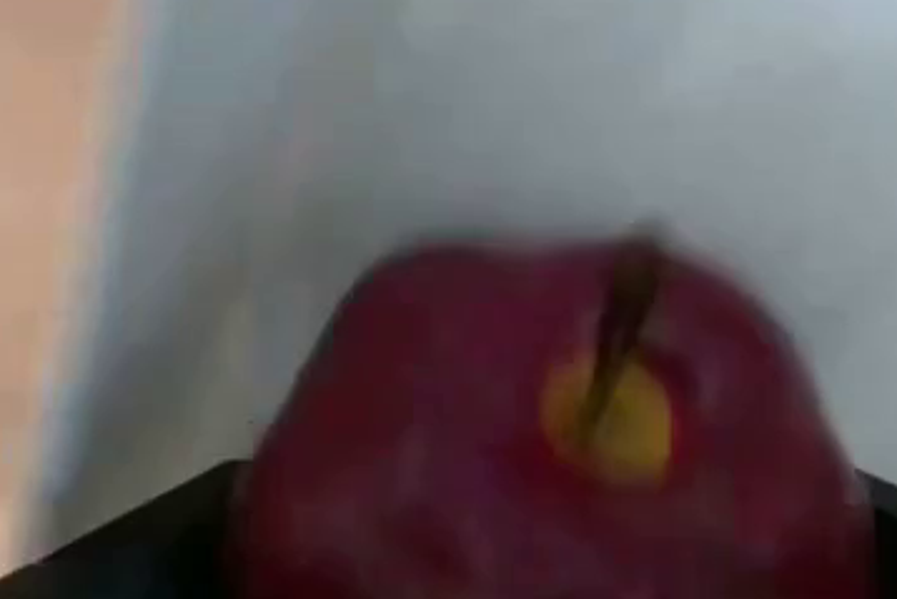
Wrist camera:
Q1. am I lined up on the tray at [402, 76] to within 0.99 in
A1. No.

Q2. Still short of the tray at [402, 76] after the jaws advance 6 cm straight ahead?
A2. No.

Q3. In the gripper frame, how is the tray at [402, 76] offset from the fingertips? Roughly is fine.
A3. 2 cm left; 5 cm up; 3 cm forward.

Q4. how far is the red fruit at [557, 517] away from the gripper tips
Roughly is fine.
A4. About 3 cm.

